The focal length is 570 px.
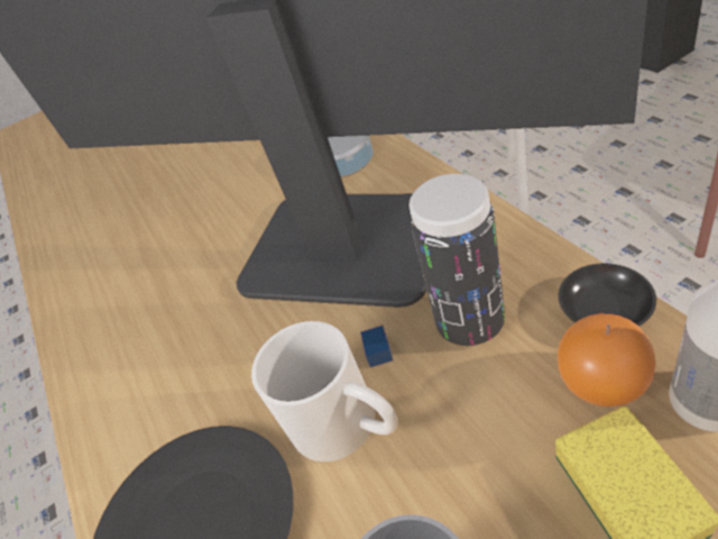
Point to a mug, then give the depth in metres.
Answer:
[304,375], 0.500 metres

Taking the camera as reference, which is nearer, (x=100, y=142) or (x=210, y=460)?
(x=210, y=460)

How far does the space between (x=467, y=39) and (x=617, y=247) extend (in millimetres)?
1352

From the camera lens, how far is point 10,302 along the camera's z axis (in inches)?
84.54

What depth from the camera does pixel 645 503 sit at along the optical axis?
358mm

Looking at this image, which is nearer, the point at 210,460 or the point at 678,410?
the point at 678,410

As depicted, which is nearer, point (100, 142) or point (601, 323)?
point (601, 323)

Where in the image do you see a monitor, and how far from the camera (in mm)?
(319, 96), 504 mm

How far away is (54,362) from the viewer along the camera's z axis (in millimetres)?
637

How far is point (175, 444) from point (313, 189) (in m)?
0.262

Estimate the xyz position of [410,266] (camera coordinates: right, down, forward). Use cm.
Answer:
(5.3, -0.3, 58.7)

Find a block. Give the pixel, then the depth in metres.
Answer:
(376, 346), 0.516 metres

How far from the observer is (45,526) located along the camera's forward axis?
1449 mm

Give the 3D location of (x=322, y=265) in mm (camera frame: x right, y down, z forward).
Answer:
(-39, -4, 622)

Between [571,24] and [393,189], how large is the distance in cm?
33.3

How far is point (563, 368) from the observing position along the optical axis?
42.6 cm

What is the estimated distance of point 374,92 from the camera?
1.591ft

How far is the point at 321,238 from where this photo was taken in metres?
0.603

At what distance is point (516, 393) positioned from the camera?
0.467 metres

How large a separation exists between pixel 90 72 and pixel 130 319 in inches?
10.38
